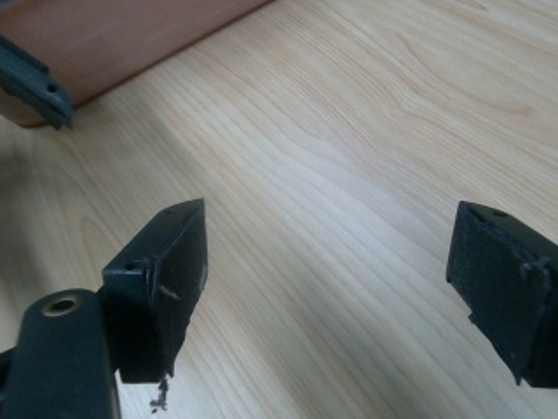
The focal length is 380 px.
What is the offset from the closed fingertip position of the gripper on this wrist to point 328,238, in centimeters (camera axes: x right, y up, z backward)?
(1.2, -0.7, -7.1)

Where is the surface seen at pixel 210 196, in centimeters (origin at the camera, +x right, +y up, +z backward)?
(-3.7, 0.7, -20.6)

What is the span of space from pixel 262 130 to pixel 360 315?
0.394ft

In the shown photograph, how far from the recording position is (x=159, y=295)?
71 millimetres

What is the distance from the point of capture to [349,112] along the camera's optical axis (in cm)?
22.1

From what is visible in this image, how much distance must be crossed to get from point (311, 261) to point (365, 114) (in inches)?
3.77

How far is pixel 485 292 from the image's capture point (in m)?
0.08

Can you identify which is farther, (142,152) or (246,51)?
(246,51)

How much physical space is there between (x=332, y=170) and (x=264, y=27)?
0.455 ft

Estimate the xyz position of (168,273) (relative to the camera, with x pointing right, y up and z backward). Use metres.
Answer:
(-0.021, -0.012, -0.074)

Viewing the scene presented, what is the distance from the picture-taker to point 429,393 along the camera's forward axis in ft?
0.47

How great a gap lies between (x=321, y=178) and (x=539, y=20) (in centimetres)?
18.4

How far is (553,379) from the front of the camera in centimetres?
7.0

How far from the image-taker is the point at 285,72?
0.25 meters

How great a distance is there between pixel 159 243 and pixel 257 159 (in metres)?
0.14

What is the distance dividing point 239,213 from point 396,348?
0.322ft

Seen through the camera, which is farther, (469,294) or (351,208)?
(351,208)

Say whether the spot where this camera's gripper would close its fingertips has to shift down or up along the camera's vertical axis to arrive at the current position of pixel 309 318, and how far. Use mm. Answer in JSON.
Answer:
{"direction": "down", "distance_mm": 41}

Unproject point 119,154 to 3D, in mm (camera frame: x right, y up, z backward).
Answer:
(-97, 33, -233)

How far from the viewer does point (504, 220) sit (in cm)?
8.4

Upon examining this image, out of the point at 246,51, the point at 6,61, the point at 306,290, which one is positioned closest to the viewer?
the point at 6,61

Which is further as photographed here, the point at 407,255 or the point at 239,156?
the point at 239,156

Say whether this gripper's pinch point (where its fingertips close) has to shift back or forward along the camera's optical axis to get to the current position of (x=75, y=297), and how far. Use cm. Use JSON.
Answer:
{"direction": "back", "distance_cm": 4.5}

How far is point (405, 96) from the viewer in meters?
0.22

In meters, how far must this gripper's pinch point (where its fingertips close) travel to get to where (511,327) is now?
0.05

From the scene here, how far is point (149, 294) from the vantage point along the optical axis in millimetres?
68

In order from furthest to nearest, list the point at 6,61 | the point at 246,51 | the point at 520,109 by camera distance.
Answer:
the point at 246,51, the point at 520,109, the point at 6,61
